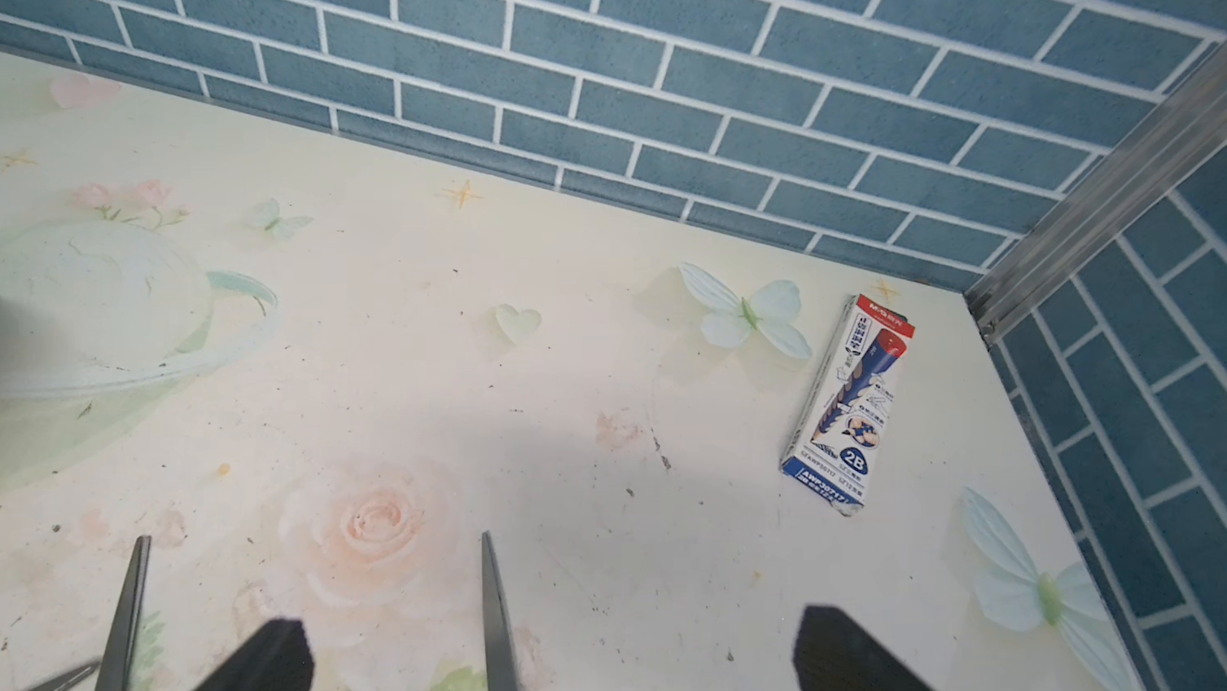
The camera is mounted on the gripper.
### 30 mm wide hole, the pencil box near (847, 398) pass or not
no

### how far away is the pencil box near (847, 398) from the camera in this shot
389 mm

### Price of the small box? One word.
Unknown

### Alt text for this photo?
A small pencil box lies on a floral-patterned table beside blue brick-patterned walls.

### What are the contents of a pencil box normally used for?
Pencils are normally used for writing and drawing.

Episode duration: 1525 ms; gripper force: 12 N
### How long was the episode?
1525 ms

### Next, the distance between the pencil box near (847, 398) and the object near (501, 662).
286 mm

